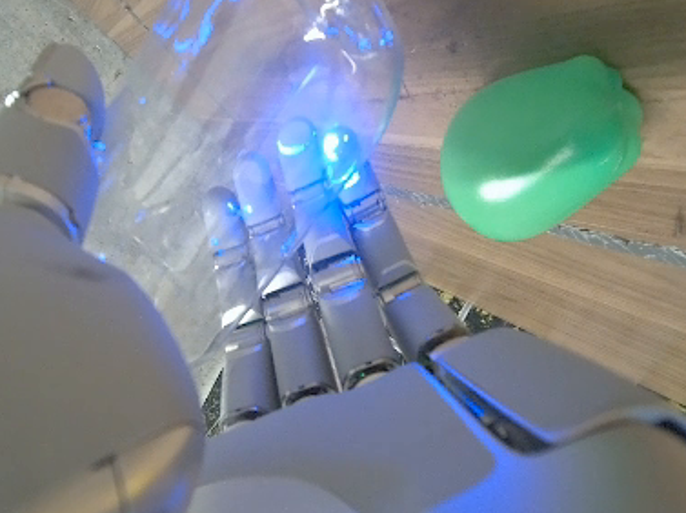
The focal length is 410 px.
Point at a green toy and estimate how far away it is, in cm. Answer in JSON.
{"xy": [543, 142], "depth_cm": 16.6}
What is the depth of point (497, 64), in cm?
20.5
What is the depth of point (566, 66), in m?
0.165
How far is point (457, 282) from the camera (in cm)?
54.8
